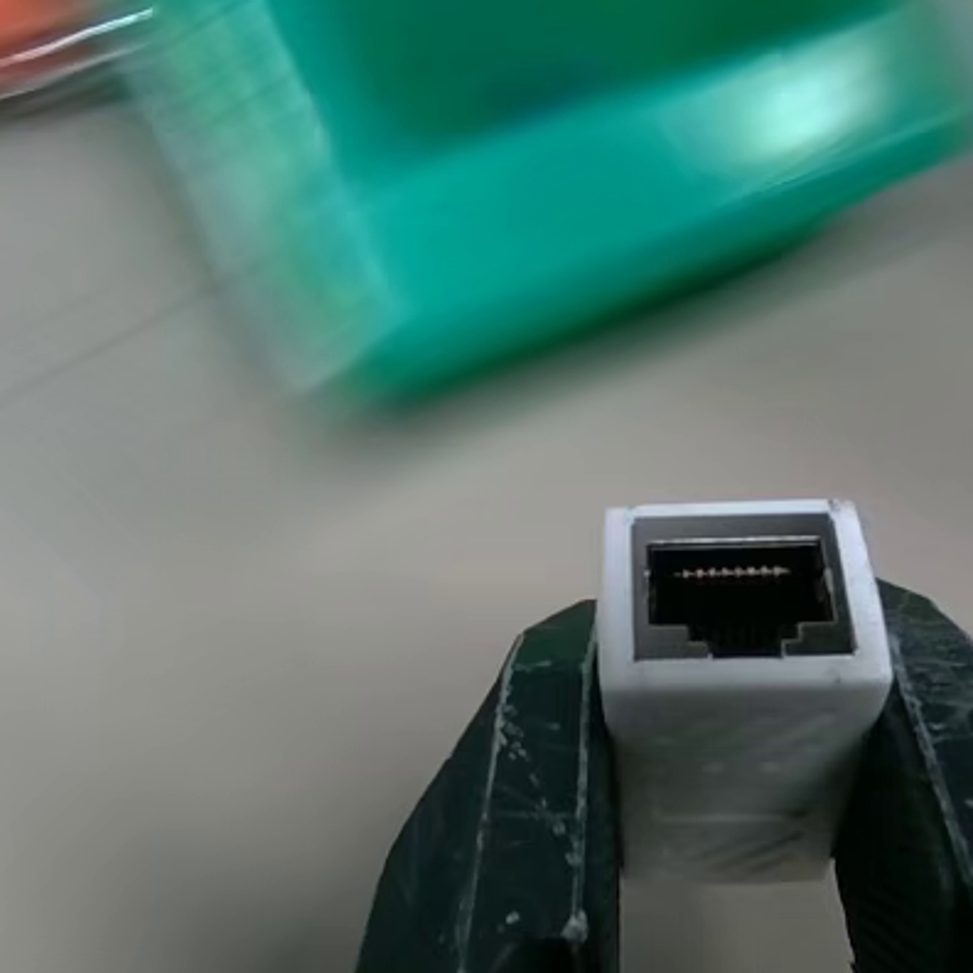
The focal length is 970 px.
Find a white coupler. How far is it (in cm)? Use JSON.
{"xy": [740, 676], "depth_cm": 7.0}
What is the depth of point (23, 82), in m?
0.279
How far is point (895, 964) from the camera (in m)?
0.067
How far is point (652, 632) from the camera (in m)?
0.072
